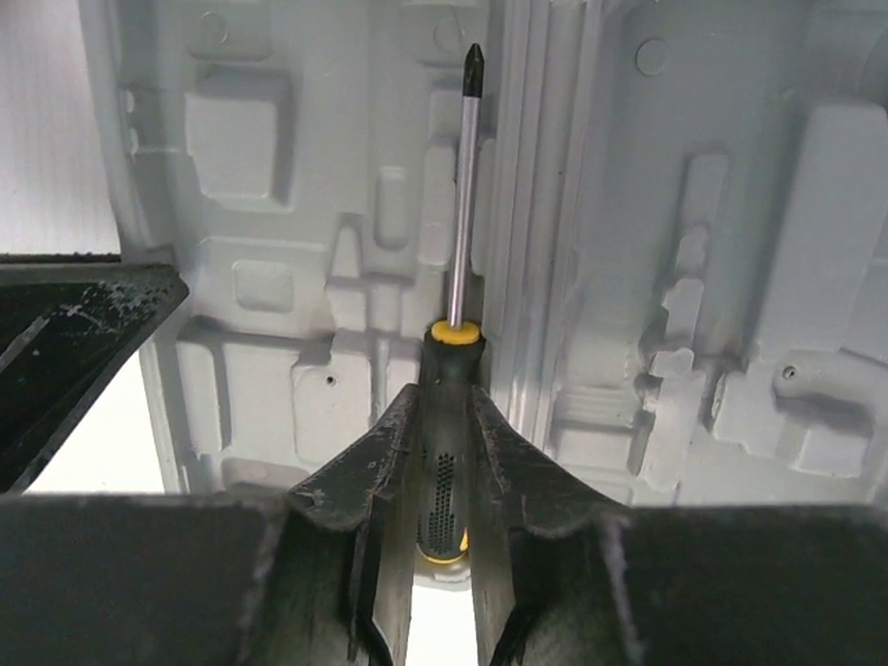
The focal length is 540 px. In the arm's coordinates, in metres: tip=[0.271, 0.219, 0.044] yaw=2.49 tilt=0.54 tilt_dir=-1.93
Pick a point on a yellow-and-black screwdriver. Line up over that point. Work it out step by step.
Yellow-and-black screwdriver: pixel (454, 343)
Where the gripper would land: (443, 390)
Offset right in the image ≈ 0.003 m
Offset up in the image ≈ 0.014 m
Image right, in the arm's axes = (cos(yaw), sin(yaw)) = (cos(2.49), sin(2.49)) = (-0.795, 0.606)
Image up, in the arm's axes = (-sin(yaw), cos(yaw)) = (-0.606, -0.795)
Move = offset right × image right + offset up × image up = 0.003 × (-0.795, 0.606) + 0.014 × (-0.606, -0.795) = (-0.011, -0.009) m
Goal = tip + move = (0.271, 0.219) + (-0.011, -0.009) = (0.260, 0.210) m
Length of the move = √((-0.011)² + (-0.009)²) = 0.014 m
Lined up before moving (within 0.02 m)? 0.014 < 0.02, so yes
